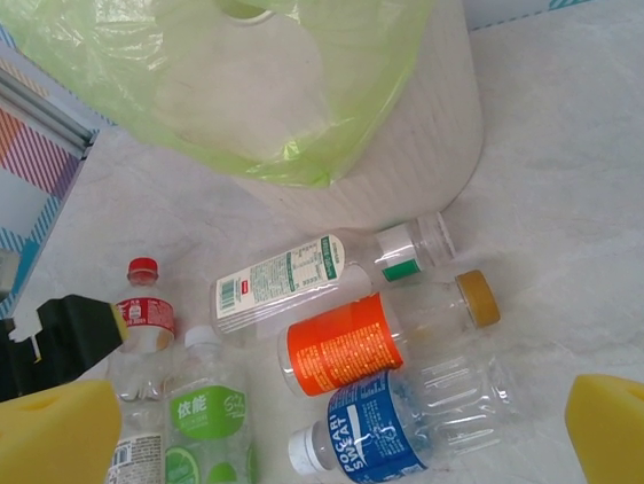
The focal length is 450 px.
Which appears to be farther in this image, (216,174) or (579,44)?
(216,174)

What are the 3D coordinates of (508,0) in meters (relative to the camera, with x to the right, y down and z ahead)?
(0.190, -0.246, 0.444)

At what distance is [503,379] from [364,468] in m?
0.103

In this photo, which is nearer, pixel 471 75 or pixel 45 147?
pixel 471 75

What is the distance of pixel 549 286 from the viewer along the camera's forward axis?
1.061 feet

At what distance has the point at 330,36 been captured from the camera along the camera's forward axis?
0.206 meters

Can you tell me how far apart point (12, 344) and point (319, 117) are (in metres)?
0.269

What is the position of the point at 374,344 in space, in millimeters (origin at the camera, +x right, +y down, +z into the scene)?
(36, 70, 309)

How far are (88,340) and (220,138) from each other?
0.624 ft

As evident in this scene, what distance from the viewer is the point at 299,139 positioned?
26.2 centimetres

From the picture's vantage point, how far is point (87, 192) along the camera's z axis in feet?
2.309

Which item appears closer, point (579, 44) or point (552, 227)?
point (552, 227)

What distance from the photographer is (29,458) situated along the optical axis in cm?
7.0

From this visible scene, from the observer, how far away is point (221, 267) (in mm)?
491

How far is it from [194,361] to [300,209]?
16.8cm

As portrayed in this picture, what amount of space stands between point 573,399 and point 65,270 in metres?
0.680

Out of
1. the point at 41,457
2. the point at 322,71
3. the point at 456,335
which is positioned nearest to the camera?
the point at 41,457

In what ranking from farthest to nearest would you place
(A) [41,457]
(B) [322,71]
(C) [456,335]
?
1. (C) [456,335]
2. (B) [322,71]
3. (A) [41,457]

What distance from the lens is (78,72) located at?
0.678 feet

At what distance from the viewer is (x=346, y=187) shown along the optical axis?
31.7 centimetres

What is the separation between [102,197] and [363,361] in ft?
1.732

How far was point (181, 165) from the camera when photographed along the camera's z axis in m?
0.613

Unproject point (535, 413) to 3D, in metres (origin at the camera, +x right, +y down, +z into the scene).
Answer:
(0.141, 0.113, 0.294)
